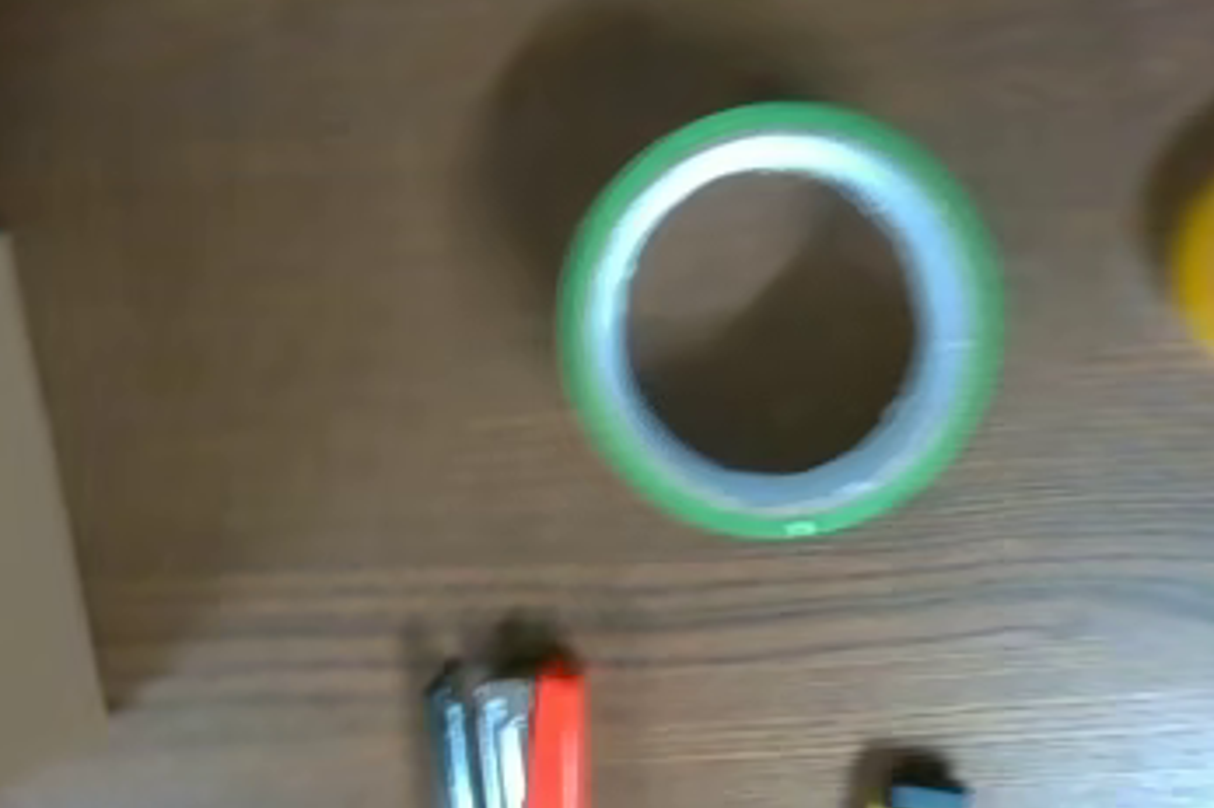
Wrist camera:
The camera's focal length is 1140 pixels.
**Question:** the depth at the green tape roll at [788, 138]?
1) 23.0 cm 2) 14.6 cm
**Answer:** 1

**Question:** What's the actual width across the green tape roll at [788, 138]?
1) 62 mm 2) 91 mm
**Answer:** 2

